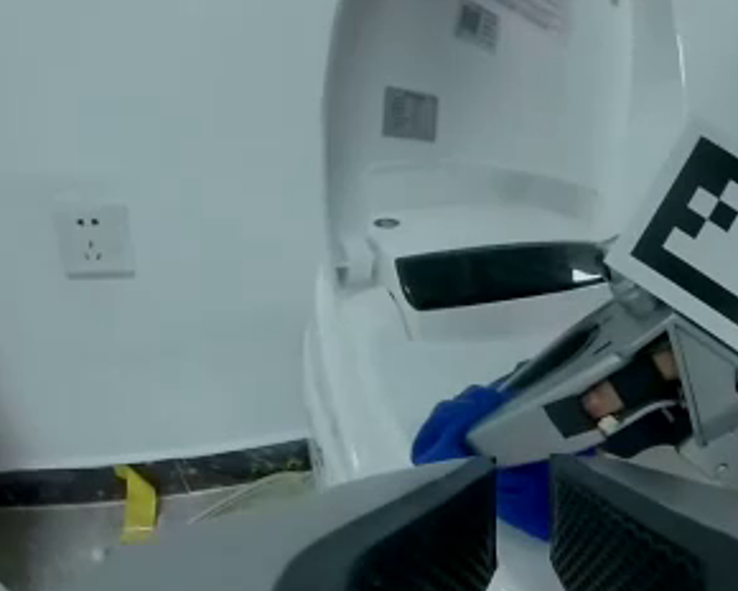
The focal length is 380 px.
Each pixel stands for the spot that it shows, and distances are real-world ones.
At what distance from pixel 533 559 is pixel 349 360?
0.536 feet

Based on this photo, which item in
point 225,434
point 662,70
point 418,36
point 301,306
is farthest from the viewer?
point 225,434

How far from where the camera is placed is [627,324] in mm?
133

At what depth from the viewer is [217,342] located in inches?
21.57

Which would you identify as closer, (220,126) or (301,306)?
(220,126)

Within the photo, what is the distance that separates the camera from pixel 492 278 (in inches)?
11.55

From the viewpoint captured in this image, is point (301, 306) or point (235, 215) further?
point (301, 306)

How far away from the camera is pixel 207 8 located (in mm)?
346

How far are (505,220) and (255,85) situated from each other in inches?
11.95

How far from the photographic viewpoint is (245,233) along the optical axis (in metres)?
0.486

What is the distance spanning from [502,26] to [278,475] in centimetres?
74.4

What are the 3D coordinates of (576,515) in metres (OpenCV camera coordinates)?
(0.049, 0.060, 0.085)

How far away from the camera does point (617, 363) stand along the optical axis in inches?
4.91

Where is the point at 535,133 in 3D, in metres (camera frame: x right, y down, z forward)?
(0.164, -0.171, 0.353)

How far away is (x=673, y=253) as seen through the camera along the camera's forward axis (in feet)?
0.319

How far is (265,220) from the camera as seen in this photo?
1.590 ft

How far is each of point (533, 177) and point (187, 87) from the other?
37.5 centimetres

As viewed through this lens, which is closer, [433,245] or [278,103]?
[433,245]

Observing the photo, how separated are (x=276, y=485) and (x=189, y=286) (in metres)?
0.386

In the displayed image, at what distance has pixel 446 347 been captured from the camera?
278mm

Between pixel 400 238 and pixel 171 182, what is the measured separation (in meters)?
0.281

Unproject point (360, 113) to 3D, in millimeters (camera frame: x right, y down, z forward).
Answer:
(-13, -137, 285)

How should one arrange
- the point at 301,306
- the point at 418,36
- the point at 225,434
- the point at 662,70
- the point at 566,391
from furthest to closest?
the point at 225,434
the point at 301,306
the point at 662,70
the point at 418,36
the point at 566,391
